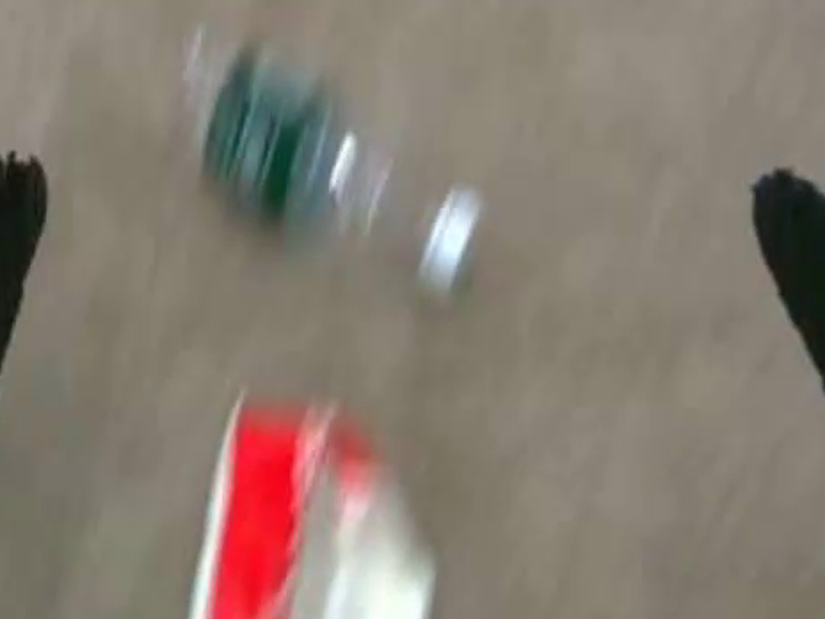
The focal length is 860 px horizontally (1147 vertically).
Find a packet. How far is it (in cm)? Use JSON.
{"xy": [294, 587], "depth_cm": 35.6}
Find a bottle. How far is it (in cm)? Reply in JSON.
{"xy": [278, 143], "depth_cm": 44.9}
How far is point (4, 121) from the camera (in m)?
0.54
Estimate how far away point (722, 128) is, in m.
0.48
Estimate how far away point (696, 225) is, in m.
0.45
